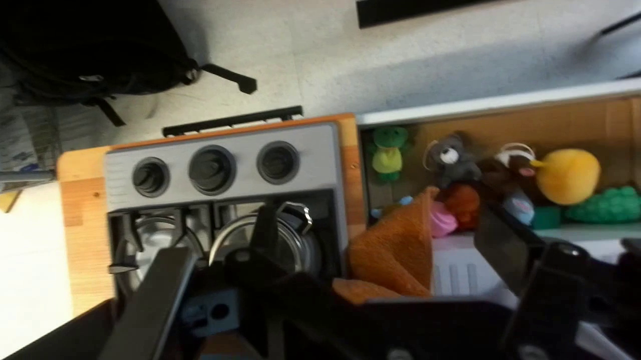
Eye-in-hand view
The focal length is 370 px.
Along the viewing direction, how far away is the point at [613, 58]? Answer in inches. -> 34.3 in
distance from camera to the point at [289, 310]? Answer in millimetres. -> 85 mm
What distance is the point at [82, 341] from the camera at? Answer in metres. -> 0.415 m
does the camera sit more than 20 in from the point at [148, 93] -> yes
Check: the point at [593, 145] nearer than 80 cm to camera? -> yes
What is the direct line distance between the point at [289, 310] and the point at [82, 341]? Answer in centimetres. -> 44.7 cm
